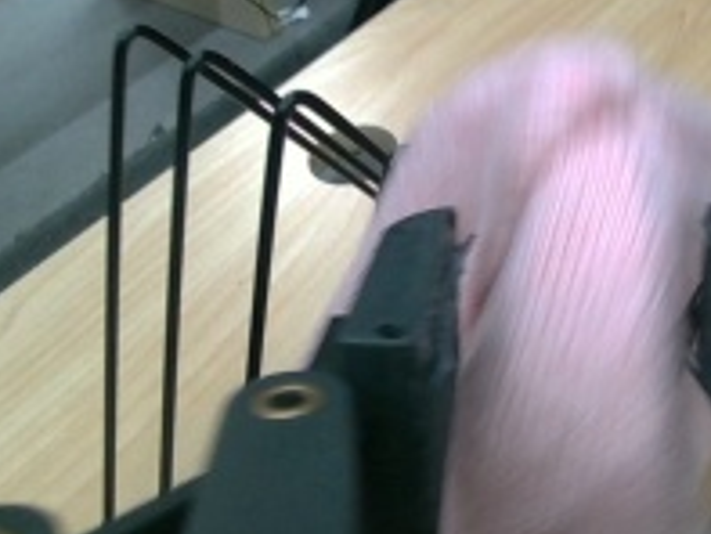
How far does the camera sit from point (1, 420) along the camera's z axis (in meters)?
0.361

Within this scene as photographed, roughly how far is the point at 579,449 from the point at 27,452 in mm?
290

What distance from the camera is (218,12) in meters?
1.703

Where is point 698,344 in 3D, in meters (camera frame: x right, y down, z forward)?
(0.045, 0.010, 0.098)

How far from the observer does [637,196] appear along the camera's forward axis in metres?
0.096

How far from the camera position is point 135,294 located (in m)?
0.395

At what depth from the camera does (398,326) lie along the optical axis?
76mm

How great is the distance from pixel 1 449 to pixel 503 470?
0.962 ft

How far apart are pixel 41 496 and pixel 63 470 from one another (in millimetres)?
11

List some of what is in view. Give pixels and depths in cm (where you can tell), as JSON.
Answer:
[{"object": "wire rack", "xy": [178, 211]}, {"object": "pink cloth", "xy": [575, 337], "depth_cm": 9.1}]

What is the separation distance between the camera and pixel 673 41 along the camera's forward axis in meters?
0.440

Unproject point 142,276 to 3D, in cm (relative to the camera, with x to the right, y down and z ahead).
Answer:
(-10.0, 0.4, 40.1)

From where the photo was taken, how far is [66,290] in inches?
15.98

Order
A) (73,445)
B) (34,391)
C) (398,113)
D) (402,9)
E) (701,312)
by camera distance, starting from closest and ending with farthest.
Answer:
(701,312)
(73,445)
(34,391)
(398,113)
(402,9)

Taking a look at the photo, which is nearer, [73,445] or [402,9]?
[73,445]

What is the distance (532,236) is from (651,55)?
1.284 feet

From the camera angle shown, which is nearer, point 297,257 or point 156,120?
point 297,257

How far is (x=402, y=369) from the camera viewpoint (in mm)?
74
